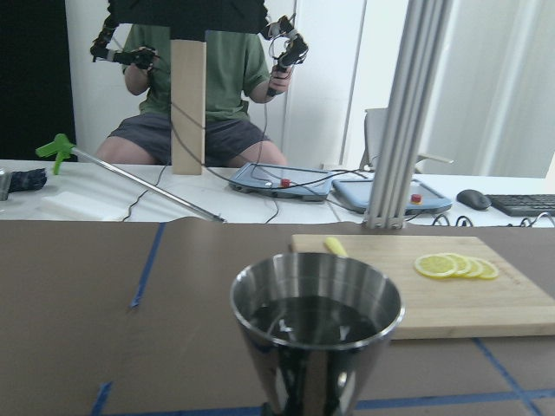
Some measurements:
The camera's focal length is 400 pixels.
Which is nearest the camera out of the point at (447, 276) and the point at (220, 321)? Answer: The point at (220, 321).
Which is nearest the camera out of the point at (441, 338) and the point at (466, 232)? Answer: The point at (441, 338).
Which is nearest the camera out of the point at (177, 94) and the point at (506, 249)? Answer: The point at (506, 249).
The point at (466, 232) to the point at (68, 171), how far, in centimetres? Answer: 110.9 cm.
How far does the point at (68, 171) lie from the point of view of this shot, in centimetres? Answer: 122.9 cm.
